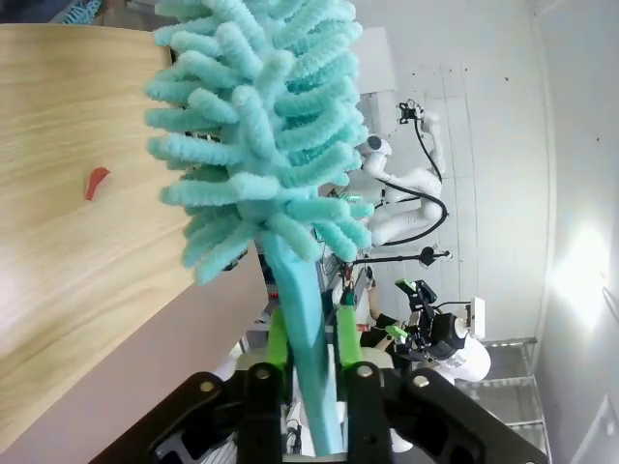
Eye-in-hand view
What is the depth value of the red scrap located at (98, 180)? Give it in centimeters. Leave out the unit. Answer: 18
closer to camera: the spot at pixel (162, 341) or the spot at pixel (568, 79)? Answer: spot at pixel (162, 341)
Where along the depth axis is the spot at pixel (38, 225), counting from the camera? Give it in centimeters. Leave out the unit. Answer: 14
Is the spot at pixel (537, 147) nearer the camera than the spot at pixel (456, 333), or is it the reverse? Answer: spot at pixel (456, 333)
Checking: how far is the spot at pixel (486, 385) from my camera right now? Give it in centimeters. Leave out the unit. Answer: 320
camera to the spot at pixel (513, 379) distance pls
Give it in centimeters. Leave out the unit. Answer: 319
